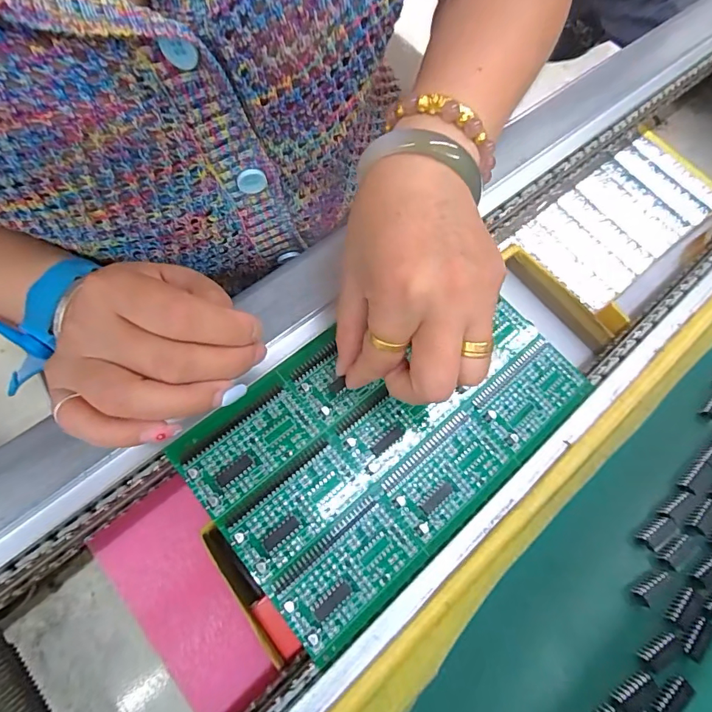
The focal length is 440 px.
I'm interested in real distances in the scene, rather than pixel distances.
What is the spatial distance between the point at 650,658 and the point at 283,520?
18.0cm

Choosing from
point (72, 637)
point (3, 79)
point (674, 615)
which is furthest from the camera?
point (72, 637)

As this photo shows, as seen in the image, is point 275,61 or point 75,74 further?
point 275,61

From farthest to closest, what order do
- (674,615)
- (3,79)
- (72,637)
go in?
(72,637) > (674,615) > (3,79)

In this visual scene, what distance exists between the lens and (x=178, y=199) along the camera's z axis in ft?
0.811

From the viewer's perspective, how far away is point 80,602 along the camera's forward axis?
0.282 metres

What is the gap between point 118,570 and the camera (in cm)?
27.6

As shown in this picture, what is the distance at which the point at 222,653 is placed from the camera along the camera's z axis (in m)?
0.269

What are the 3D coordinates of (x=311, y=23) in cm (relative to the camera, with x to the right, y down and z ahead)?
(-2.1, -15.3, 20.1)

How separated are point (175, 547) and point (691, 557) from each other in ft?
0.965

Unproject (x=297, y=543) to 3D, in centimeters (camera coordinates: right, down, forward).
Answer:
(-2.8, 9.1, 21.3)

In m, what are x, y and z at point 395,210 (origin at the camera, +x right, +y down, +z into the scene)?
(0.017, -0.061, 0.185)

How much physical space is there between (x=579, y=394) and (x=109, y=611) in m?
0.325

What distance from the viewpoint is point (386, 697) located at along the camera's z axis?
18.2 cm

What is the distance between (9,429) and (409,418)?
398mm

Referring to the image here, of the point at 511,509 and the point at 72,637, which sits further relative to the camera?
the point at 72,637

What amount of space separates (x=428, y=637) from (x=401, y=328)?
0.136 meters

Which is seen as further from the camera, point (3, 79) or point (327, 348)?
point (327, 348)

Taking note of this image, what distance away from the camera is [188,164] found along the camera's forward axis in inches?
9.10

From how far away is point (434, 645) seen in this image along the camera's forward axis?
0.190 meters

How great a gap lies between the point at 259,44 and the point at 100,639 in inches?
13.85

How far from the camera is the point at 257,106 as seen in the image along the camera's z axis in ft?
0.728

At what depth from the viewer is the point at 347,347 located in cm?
22.2
